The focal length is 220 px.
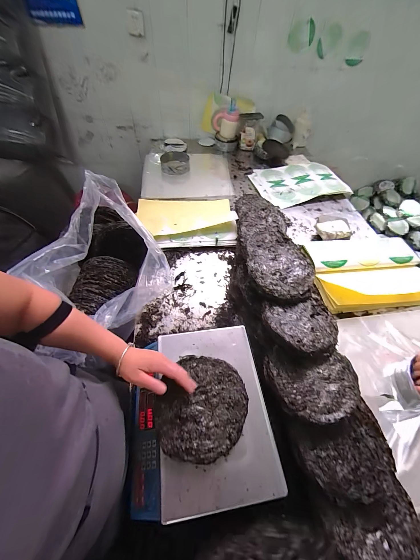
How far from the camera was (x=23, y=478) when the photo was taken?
7.41 inches

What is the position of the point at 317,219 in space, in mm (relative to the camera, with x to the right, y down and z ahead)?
(548, -312, 1119)

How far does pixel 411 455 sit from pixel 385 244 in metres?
0.809

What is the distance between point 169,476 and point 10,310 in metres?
0.396

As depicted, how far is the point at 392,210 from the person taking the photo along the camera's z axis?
1786 millimetres

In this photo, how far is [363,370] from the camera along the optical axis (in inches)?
27.68

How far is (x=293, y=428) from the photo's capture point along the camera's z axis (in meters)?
0.488

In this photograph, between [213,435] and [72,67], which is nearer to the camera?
[213,435]

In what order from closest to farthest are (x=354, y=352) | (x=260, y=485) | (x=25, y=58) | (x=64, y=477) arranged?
(x=64, y=477)
(x=260, y=485)
(x=354, y=352)
(x=25, y=58)

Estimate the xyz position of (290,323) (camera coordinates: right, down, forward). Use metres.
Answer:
(0.201, 0.108, 0.548)

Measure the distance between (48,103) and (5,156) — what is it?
41.7 cm

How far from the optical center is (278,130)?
1445mm

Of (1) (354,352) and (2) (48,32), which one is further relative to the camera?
(2) (48,32)

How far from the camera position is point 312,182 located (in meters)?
1.253

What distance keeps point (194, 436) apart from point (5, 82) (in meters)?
1.697

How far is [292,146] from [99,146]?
1.354 m

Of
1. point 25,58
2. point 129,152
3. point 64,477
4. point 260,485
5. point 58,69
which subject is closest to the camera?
point 64,477

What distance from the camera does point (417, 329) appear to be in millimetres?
761

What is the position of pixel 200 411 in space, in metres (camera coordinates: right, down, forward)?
(-0.020, 0.273, 0.453)

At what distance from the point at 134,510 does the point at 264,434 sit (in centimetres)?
29.2

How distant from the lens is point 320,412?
46.5 cm

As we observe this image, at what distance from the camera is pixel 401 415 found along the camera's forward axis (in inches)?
23.30

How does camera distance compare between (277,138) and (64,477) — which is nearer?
(64,477)
